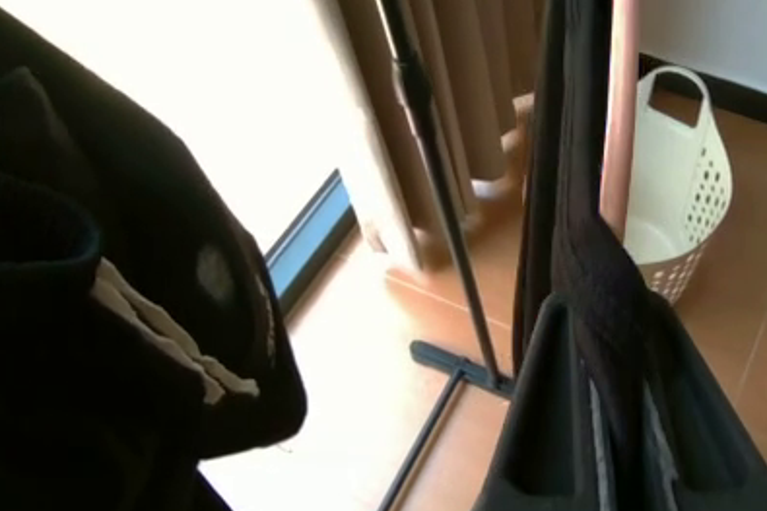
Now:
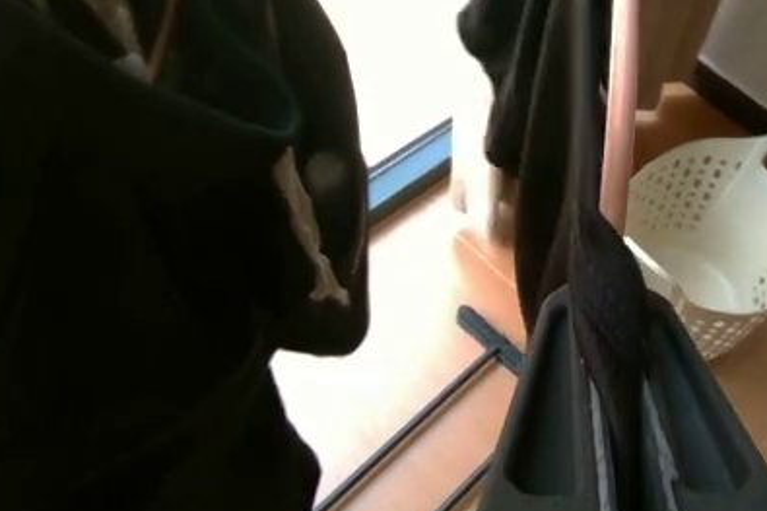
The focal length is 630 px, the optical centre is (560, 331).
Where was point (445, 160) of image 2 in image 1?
[347, 209]
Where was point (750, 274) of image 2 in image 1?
[677, 216]
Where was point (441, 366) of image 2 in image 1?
[414, 405]
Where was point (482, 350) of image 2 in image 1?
[447, 378]
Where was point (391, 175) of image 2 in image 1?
[300, 241]
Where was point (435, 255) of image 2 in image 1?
[372, 301]
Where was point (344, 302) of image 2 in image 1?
[254, 392]
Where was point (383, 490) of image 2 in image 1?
out of view
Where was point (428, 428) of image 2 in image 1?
[420, 471]
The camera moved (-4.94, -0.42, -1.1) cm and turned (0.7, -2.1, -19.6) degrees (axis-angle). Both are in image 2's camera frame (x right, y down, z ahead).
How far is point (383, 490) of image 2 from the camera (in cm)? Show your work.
Same point in image 1: out of view, so can't triangulate
Depth by eye ≈ 123.6 cm
